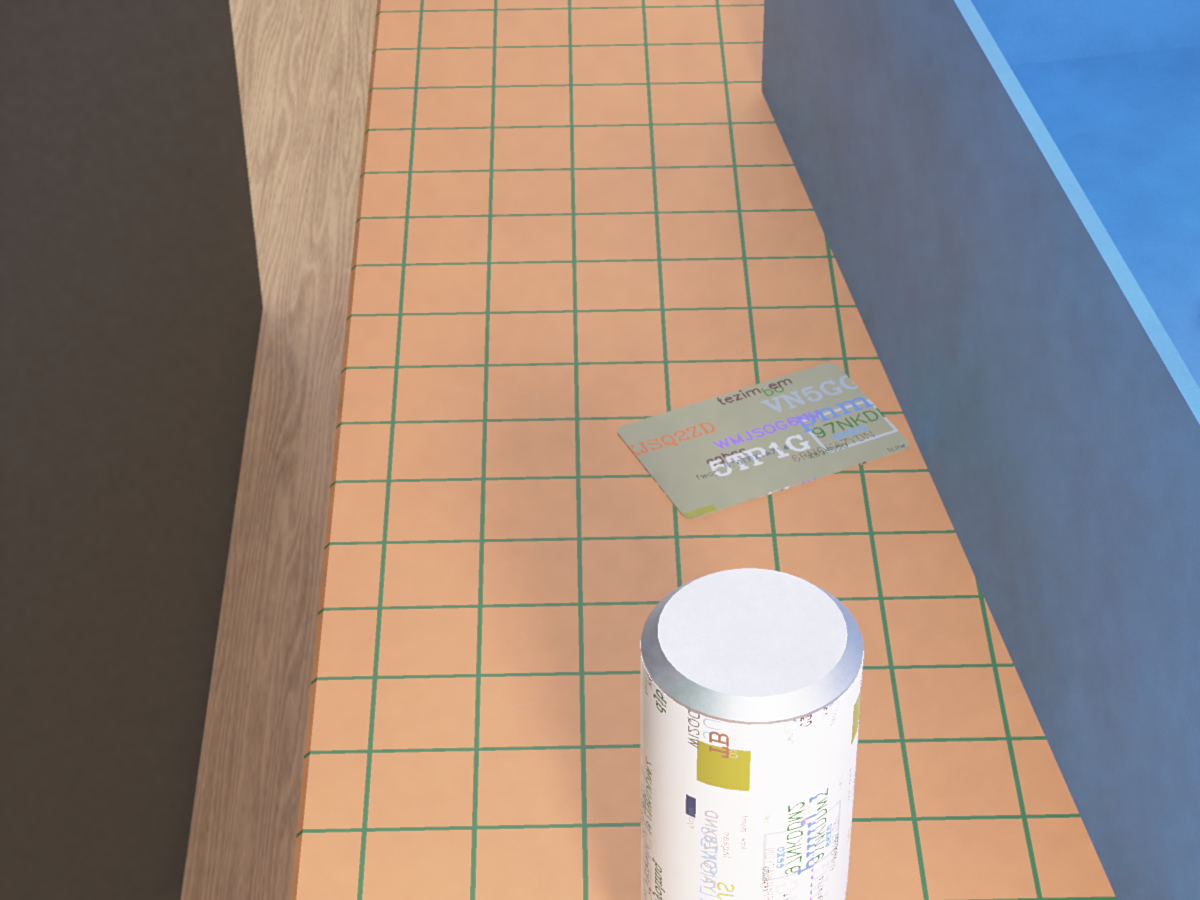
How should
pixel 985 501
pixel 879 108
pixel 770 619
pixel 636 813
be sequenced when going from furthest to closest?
pixel 879 108, pixel 985 501, pixel 636 813, pixel 770 619

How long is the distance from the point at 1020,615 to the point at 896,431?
0.12 m

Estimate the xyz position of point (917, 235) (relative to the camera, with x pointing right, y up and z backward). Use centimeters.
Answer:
(10.4, 7.0, -86.4)

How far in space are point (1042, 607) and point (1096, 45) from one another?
38.5 centimetres

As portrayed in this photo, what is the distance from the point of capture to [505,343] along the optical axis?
0.94m

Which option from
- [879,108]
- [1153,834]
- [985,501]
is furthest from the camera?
[879,108]

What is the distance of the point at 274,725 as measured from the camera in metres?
1.67

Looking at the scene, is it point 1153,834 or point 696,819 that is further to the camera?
point 1153,834

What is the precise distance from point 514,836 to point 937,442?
0.685ft

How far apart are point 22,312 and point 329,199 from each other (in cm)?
100.4

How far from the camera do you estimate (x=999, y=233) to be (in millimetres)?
773

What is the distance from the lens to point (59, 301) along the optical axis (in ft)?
4.02

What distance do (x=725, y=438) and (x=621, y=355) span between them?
6.0 centimetres

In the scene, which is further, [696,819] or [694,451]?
[694,451]

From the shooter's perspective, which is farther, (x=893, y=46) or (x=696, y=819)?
(x=893, y=46)

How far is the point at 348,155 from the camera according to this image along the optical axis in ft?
7.17

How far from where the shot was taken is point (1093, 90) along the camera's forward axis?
1.07 meters

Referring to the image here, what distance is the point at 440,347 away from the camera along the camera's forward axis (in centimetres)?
94.3

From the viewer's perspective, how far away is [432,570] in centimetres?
85.0

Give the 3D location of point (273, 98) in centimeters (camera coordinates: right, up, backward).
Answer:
(-27.8, 30.0, -225.8)

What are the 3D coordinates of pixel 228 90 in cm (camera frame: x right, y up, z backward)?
(-25.8, 25.0, -184.0)

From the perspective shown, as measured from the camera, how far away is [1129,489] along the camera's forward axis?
2.251ft

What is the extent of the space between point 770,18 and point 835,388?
0.19 m
